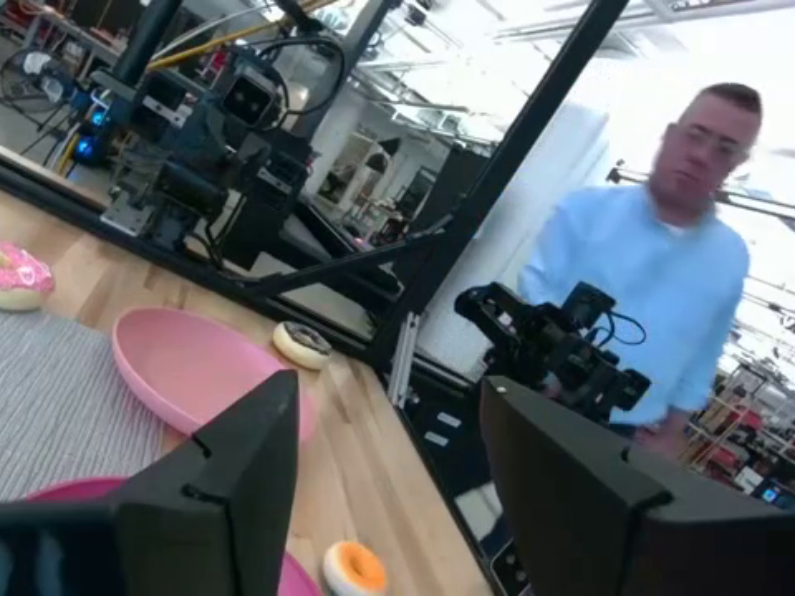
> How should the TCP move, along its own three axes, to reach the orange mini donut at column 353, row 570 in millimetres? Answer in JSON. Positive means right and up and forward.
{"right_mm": -8, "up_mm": -227, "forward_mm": 171}
